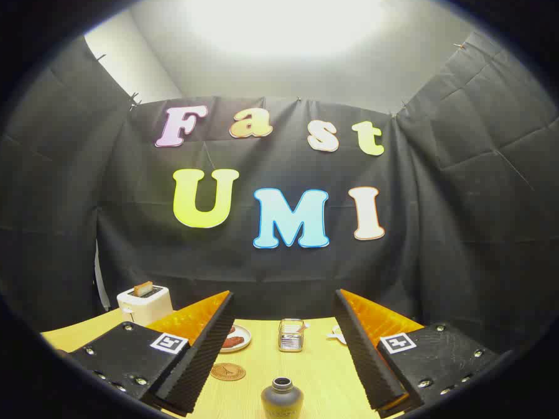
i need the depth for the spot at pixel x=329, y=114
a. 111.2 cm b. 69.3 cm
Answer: a.
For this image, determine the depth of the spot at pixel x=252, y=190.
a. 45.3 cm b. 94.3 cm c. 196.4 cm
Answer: b.
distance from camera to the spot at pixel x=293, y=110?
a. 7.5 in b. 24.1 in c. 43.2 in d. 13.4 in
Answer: c.
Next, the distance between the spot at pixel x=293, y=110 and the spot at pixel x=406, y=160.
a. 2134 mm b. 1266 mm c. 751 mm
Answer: c.
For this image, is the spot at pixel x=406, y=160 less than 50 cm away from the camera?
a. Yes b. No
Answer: b.
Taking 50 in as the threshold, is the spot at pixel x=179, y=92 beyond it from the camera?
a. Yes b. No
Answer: a.
